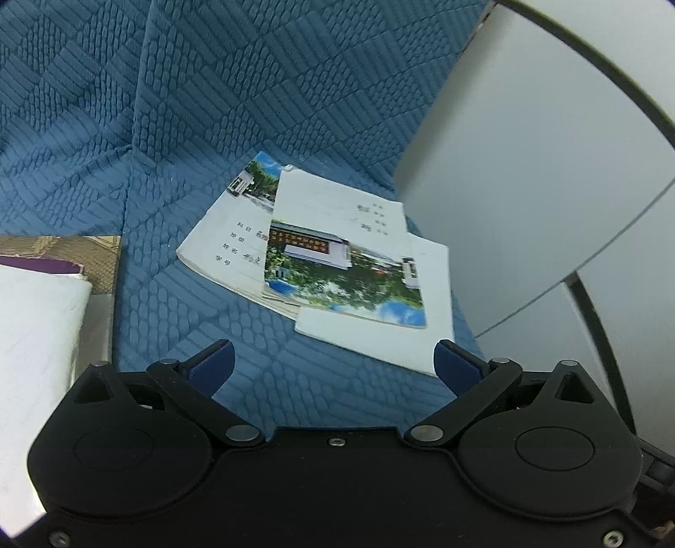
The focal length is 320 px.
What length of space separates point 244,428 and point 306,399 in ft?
0.628

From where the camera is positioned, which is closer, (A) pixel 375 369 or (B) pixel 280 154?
(A) pixel 375 369

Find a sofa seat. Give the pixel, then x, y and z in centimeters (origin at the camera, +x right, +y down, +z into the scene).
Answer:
(177, 346), at (-12.4, 6.3, 22.0)

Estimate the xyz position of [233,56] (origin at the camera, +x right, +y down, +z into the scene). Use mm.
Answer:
(-106, -219, 262)

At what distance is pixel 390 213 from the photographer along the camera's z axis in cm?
41.9

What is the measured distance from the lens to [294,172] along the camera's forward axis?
38.7 cm

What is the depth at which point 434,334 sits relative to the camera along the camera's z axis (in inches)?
12.85

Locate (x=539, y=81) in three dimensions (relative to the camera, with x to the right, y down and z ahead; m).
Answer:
(0.279, -0.253, 0.308)

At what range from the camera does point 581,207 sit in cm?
30.1

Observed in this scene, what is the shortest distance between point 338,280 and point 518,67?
0.396 m

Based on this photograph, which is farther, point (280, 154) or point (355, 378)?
point (280, 154)

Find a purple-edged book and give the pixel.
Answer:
(47, 267)

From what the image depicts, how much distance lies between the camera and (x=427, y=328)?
327mm

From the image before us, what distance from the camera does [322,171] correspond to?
1.361ft

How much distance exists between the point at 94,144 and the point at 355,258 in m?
0.350

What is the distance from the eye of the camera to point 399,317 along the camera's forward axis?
1.050ft

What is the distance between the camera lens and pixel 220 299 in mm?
260

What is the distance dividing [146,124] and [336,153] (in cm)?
25.2

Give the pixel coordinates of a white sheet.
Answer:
(38, 337)

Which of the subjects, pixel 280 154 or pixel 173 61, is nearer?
pixel 173 61
